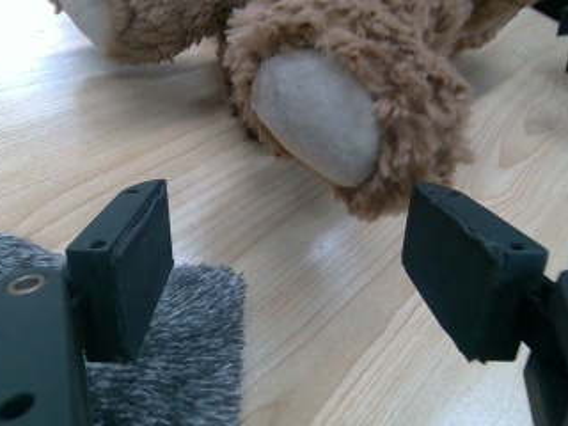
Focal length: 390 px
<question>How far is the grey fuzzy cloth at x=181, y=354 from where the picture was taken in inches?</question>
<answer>approx. 4.6 inches</answer>
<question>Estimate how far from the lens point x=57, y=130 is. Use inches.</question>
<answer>approx. 7.6 inches</answer>
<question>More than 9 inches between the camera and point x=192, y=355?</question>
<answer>nope</answer>
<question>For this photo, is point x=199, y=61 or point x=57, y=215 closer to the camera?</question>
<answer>point x=57, y=215</answer>
